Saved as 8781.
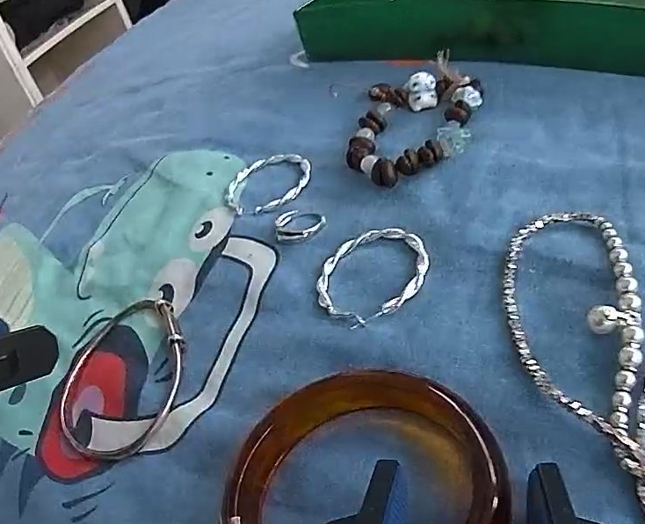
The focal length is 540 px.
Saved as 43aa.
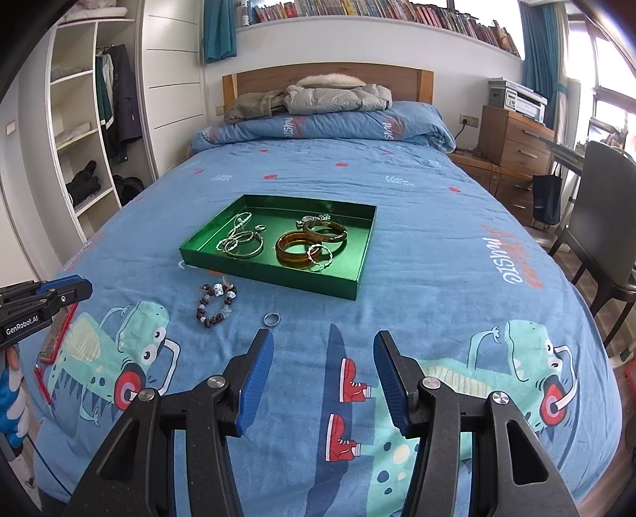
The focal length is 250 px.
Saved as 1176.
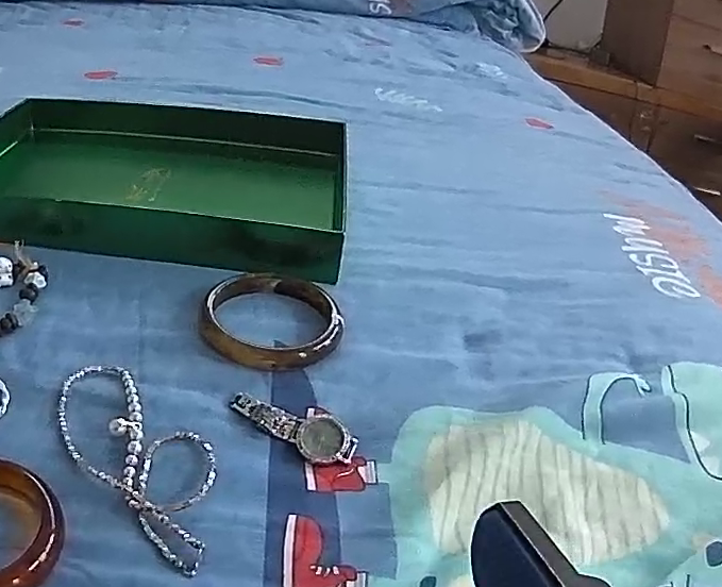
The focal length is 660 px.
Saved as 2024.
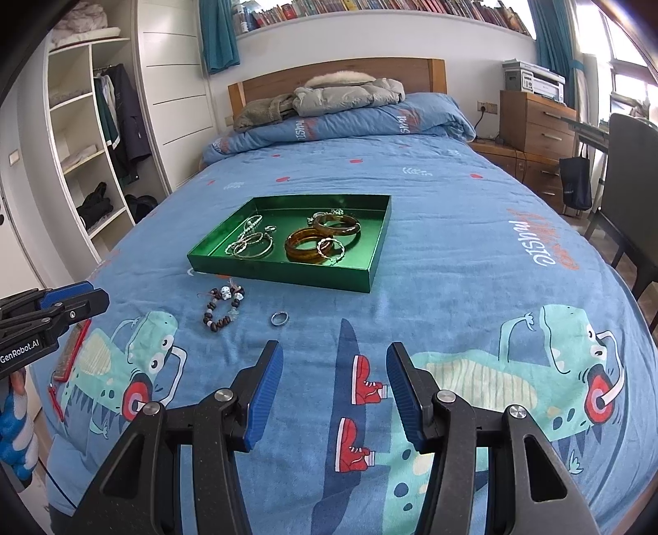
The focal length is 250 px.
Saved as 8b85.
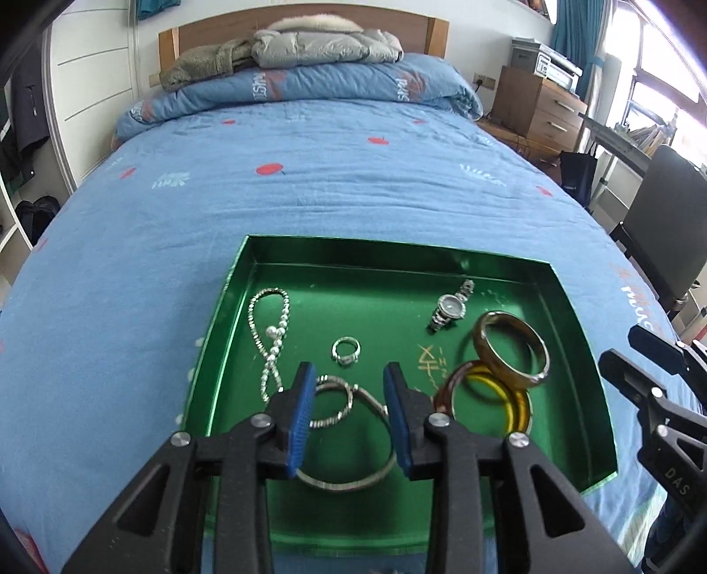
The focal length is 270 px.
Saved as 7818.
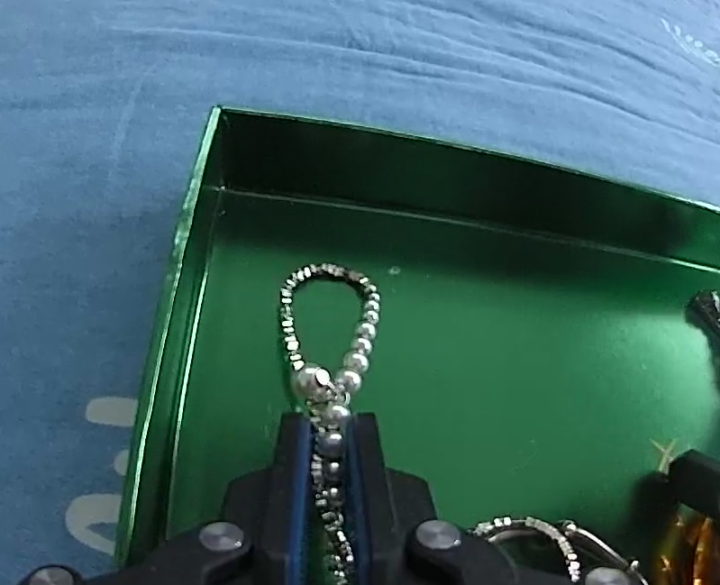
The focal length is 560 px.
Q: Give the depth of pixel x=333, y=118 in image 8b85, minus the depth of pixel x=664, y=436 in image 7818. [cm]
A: 43.8 centimetres
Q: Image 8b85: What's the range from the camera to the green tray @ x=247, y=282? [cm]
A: 21.7 centimetres
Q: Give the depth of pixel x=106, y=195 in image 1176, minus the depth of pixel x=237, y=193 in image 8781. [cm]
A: 20.2 centimetres
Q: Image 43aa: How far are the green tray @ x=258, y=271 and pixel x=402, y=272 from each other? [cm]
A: 20.9 centimetres
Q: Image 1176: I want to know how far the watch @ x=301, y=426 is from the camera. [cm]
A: 29.0 centimetres
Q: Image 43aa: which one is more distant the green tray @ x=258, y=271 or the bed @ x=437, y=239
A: the bed
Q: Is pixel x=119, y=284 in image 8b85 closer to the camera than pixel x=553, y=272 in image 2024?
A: yes
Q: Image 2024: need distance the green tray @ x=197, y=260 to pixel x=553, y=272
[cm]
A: 55.1 centimetres
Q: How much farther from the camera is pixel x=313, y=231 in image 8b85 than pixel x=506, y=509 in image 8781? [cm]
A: 16.6 centimetres
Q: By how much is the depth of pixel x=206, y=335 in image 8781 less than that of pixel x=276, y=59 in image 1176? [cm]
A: 72.4 centimetres
